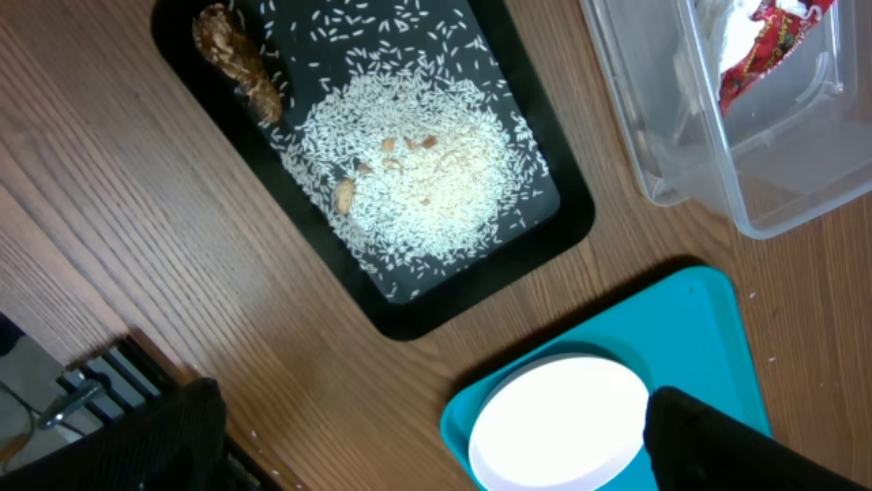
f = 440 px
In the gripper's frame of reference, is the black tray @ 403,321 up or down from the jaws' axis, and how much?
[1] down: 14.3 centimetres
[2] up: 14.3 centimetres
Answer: [1] down: 14.3 centimetres
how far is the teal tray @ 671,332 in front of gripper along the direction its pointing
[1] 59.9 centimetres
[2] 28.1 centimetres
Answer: [2] 28.1 centimetres
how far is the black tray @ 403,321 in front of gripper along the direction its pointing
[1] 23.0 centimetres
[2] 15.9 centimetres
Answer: [1] 23.0 centimetres
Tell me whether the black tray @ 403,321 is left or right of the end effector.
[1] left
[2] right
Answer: [1] left
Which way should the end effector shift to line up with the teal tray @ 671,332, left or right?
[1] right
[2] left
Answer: [1] right
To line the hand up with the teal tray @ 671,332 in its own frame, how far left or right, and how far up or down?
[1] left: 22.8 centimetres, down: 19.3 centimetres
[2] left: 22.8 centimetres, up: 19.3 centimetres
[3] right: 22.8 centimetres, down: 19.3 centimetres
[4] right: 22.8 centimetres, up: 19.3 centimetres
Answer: [3] right: 22.8 centimetres, down: 19.3 centimetres
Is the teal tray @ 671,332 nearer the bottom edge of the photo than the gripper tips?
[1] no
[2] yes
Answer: [1] no
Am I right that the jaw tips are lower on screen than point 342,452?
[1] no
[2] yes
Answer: [1] no
